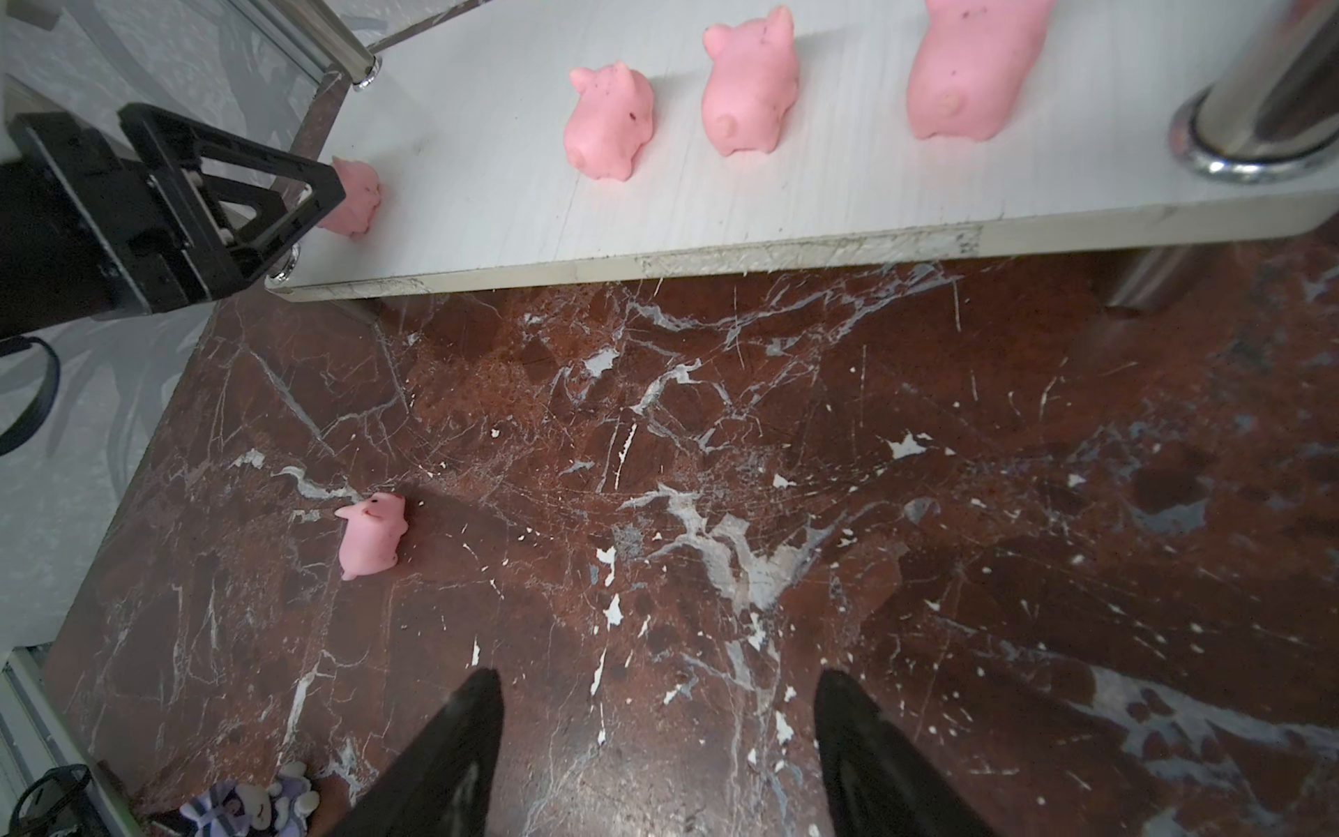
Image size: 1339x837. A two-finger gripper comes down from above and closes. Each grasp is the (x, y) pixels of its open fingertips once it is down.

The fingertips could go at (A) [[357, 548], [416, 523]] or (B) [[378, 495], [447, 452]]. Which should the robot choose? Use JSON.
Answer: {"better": "A", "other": "slips"}

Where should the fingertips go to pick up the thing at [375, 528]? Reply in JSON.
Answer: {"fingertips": [[342, 593], [427, 481]]}

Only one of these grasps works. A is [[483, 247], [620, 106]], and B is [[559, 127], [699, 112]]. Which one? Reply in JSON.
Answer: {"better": "B", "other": "finger_hits_object"}

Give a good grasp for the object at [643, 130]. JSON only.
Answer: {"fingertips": [[548, 213], [694, 58]]}

